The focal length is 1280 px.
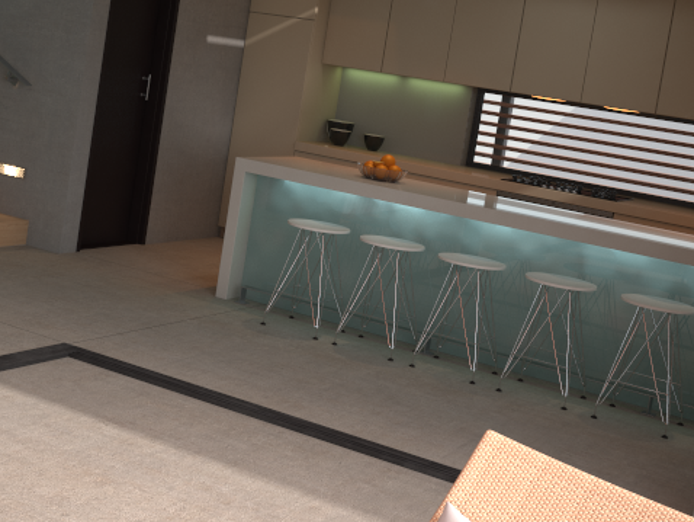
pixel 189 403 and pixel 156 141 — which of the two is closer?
pixel 189 403

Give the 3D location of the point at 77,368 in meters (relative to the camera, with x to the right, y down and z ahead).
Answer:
(-1.28, 0.51, 6.06)

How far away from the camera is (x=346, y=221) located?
789 centimetres

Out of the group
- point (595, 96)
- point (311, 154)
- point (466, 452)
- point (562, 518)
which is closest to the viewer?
point (562, 518)

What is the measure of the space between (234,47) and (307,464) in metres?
5.51

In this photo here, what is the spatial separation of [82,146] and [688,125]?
4374mm

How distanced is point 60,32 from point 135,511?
490cm

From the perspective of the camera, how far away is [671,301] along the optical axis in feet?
22.6

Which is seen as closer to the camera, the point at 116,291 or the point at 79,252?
the point at 116,291

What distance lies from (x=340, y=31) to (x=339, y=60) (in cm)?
23

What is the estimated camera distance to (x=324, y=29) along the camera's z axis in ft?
33.3

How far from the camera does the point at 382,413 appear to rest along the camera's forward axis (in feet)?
20.2

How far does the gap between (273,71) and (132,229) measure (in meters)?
1.74

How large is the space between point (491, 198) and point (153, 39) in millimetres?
2980

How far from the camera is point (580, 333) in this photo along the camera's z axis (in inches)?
288

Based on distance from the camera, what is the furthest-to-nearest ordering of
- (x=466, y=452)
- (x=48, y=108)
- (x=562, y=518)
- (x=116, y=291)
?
(x=48, y=108) → (x=116, y=291) → (x=466, y=452) → (x=562, y=518)

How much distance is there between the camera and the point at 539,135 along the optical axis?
10.1 metres

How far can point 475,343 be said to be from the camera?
7.05 meters

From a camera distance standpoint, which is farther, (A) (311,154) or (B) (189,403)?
(A) (311,154)

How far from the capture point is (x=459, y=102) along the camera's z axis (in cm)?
1016

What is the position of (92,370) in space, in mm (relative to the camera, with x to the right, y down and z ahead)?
(-1213, 520, 6086)

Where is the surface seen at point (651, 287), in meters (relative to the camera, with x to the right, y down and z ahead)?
(1.61, 0.13, 7.13)

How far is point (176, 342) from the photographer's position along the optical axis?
22.4 feet
